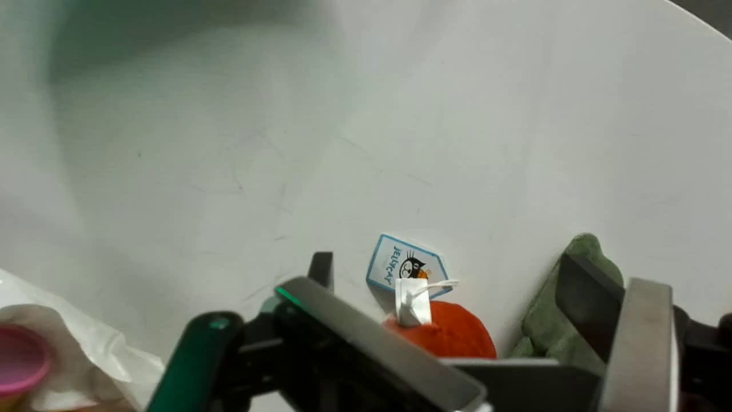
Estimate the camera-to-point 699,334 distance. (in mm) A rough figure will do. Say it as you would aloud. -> one hundred eleven millimetres
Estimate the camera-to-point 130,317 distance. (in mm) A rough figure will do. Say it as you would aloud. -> two hundred seventy-four millimetres
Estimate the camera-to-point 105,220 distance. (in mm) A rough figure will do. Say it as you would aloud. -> two hundred seventy-one millimetres
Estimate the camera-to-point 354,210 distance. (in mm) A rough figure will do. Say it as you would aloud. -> two hundred seventy-three millimetres
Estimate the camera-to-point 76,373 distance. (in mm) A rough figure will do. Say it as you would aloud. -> two hundred sixty-seven millimetres
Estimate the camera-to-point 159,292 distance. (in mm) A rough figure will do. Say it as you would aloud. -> two hundred seventy-three millimetres
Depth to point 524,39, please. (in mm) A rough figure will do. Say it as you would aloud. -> two hundred seventy-two millimetres
